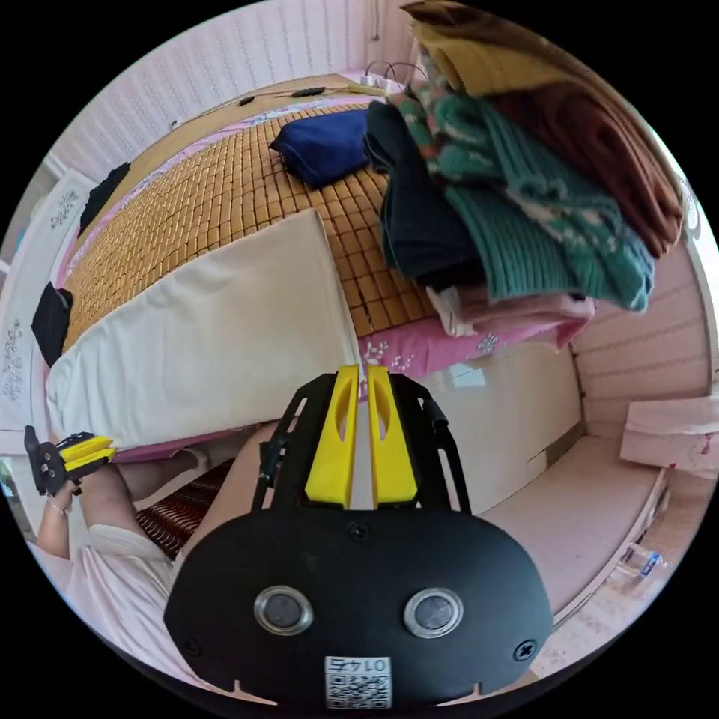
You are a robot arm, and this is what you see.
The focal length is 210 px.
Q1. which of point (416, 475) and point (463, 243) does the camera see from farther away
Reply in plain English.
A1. Point (463, 243) is further away.

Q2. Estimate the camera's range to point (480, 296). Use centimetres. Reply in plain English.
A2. Depth: 18.5 cm.

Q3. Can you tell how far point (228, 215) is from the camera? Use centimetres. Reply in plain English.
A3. I'd say 24.2 cm.

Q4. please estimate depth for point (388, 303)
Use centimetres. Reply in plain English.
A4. Looks like 22.9 cm.

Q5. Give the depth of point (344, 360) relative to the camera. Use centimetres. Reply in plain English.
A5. Close to 21.6 cm.

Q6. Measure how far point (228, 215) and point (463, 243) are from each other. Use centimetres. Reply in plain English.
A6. Just about 34.8 cm.

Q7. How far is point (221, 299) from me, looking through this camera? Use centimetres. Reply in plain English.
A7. About 21.8 cm from the camera.

